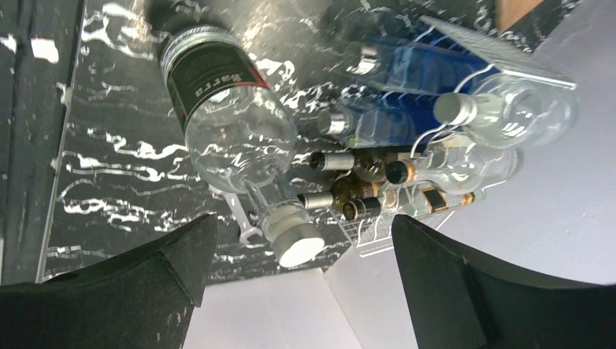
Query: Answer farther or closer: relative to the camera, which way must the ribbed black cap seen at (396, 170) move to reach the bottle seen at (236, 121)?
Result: Closer
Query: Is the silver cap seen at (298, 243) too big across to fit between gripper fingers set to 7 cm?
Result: No
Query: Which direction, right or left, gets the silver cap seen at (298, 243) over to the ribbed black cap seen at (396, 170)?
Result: Right
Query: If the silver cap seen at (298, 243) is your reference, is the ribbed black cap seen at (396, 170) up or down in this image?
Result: Up
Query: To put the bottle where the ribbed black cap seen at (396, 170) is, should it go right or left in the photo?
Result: Right
